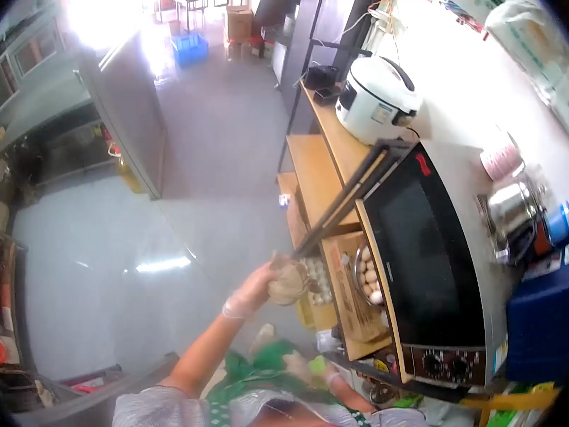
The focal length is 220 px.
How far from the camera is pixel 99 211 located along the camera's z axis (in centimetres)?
131.9

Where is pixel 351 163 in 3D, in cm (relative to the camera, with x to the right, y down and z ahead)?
(20.0, -14.8, 61.9)

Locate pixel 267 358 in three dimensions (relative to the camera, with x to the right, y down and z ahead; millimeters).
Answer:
(-54, 491, 621)

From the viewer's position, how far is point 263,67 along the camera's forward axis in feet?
6.749

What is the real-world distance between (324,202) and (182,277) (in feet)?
3.008

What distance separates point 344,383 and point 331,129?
788 mm

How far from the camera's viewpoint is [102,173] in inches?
59.29

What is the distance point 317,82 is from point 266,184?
33.09 inches

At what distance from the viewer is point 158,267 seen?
3.847 feet

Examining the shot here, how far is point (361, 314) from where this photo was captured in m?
0.704

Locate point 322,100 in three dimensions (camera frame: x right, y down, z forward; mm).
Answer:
(143, -416, 722)

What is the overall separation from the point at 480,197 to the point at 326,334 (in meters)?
0.984

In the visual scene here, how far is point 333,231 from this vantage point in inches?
31.59

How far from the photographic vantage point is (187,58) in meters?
2.047

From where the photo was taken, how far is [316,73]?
2.391 ft

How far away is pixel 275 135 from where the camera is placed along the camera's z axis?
1.768 m
